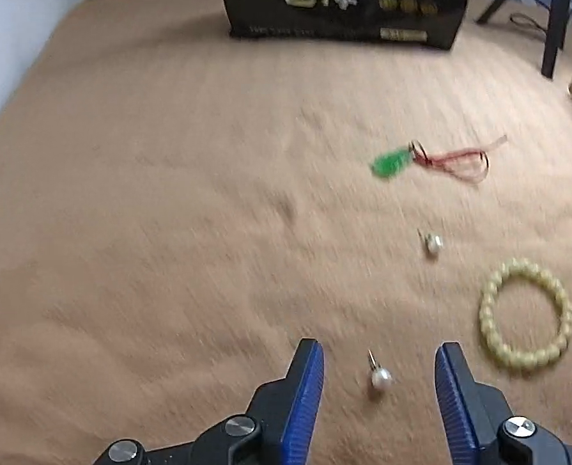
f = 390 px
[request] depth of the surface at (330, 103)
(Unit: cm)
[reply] 28.6 cm.
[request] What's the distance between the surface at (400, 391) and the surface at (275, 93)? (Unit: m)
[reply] 0.235 m.
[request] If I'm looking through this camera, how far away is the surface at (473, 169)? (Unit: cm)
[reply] 24.1 cm.
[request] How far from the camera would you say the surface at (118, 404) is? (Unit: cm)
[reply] 16.3 cm.
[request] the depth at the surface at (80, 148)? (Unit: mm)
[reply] 271 mm.
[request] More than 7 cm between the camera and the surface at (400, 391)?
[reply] Yes.
